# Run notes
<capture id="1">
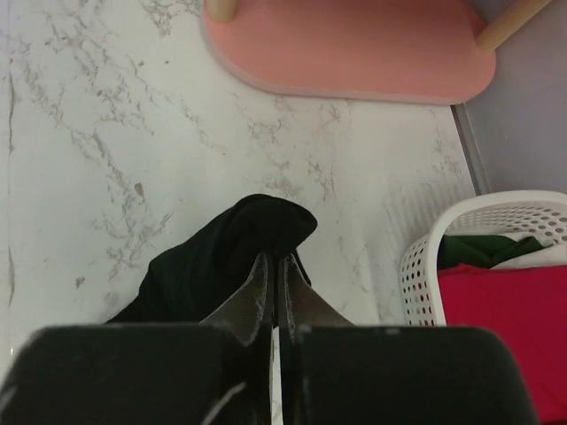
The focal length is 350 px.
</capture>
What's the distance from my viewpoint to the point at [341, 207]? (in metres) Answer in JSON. {"answer_m": 0.391}
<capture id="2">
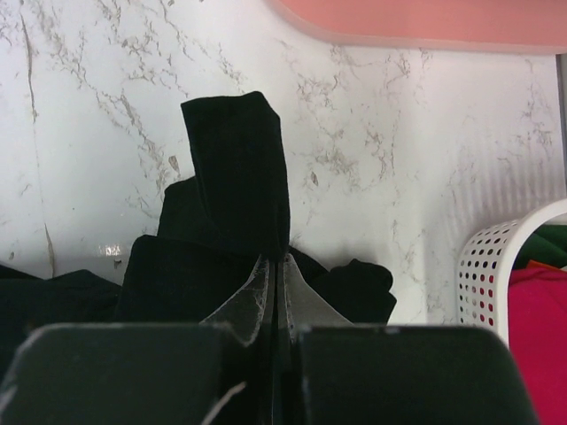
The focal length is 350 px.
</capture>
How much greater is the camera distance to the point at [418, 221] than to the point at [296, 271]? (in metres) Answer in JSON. {"answer_m": 0.222}
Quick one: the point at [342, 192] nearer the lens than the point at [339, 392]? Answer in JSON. {"answer": false}
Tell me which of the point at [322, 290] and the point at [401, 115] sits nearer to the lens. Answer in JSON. {"answer": "point at [322, 290]"}
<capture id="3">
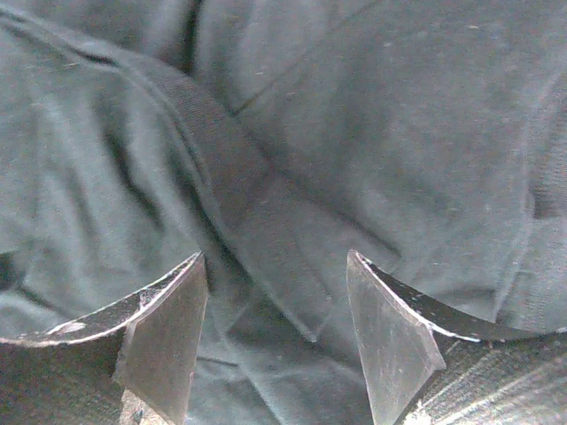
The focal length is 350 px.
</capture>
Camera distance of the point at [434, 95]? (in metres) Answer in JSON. {"answer_m": 0.165}
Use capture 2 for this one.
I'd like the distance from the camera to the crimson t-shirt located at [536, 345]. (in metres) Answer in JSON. {"answer_m": 0.287}
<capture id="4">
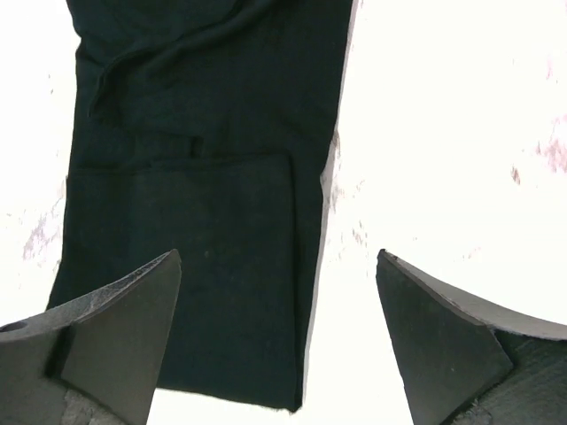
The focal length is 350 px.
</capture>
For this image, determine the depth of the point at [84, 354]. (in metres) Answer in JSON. {"answer_m": 0.077}
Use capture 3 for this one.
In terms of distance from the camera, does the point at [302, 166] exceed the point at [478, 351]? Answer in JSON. {"answer": true}
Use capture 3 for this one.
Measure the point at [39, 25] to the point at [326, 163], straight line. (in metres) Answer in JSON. {"answer_m": 0.130}
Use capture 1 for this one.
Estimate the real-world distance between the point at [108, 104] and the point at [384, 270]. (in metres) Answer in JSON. {"answer_m": 0.344}
